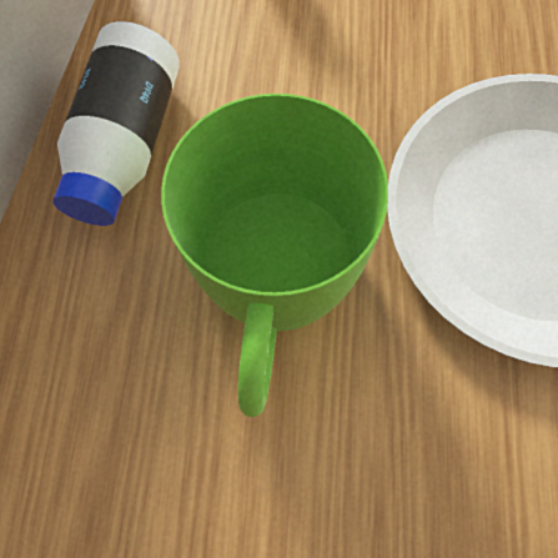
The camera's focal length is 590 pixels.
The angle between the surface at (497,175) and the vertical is 90 degrees.
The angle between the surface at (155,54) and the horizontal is 46 degrees.
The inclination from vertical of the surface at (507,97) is 57 degrees.
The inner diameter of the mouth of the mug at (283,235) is 8 cm.
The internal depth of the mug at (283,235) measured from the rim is 7 cm.
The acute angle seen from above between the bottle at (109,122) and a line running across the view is 78 degrees.
